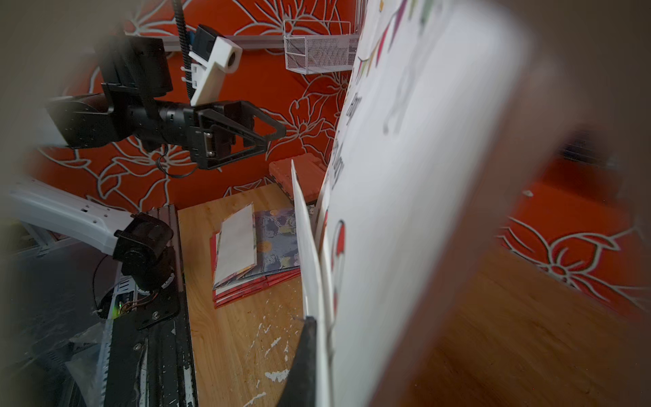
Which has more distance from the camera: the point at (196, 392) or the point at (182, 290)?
point at (182, 290)
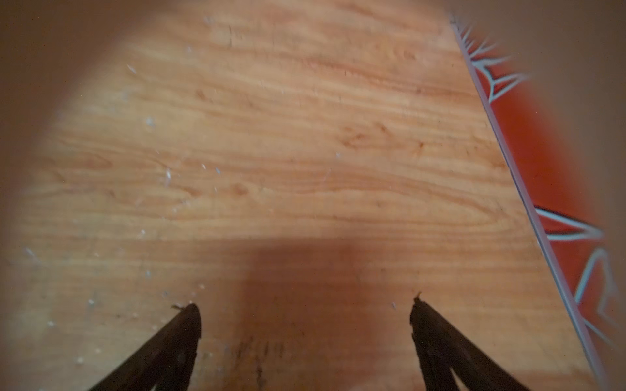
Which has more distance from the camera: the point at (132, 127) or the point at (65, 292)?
point at (132, 127)
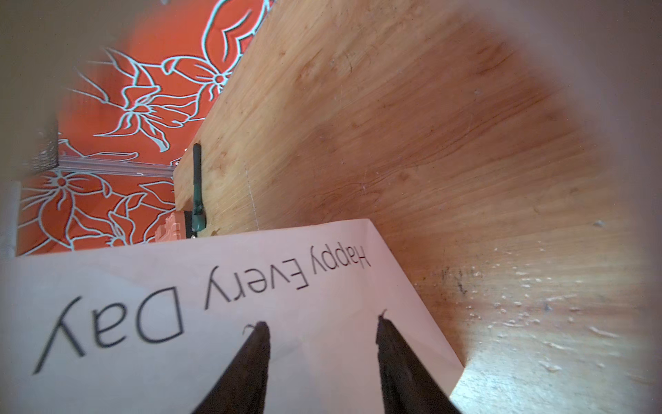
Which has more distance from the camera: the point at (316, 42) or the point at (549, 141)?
point at (316, 42)
